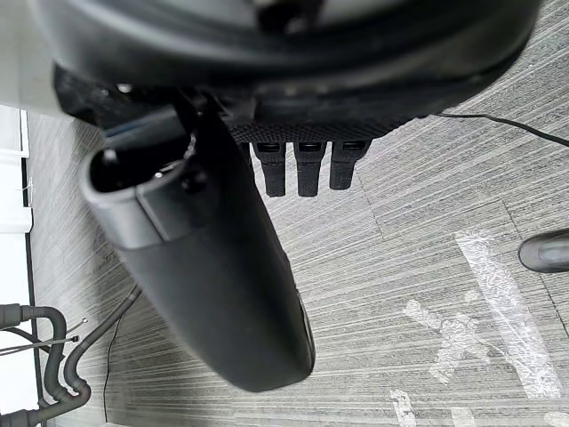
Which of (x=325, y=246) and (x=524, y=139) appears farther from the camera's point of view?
(x=325, y=246)

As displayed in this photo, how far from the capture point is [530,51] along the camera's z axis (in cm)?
47.7

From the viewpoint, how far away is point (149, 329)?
4.249ft

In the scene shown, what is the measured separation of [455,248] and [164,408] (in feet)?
4.502

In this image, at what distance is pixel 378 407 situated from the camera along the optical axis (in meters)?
0.645

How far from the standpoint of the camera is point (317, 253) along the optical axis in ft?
2.460

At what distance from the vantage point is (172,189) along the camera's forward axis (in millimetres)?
45

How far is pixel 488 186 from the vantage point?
20.27 inches

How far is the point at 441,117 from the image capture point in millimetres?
564

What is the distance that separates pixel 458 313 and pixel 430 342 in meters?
0.091

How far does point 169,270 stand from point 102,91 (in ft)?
0.113

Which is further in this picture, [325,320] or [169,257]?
[325,320]

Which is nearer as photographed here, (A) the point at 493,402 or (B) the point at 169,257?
(B) the point at 169,257

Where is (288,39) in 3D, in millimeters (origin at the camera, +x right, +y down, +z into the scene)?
(0, -26, 39)

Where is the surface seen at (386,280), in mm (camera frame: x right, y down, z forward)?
(233, 149, 635)

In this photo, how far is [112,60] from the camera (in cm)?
4.1

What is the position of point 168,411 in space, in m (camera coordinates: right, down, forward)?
(-0.535, 0.862, 1.190)

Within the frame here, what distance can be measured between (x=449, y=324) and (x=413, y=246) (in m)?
0.172

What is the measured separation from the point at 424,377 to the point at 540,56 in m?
0.673

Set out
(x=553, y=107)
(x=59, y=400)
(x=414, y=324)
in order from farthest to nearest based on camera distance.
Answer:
1. (x=59, y=400)
2. (x=414, y=324)
3. (x=553, y=107)

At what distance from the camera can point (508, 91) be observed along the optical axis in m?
0.498

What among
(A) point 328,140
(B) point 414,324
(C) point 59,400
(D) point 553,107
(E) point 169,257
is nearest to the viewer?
(E) point 169,257

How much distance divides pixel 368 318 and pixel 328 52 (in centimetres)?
70.5
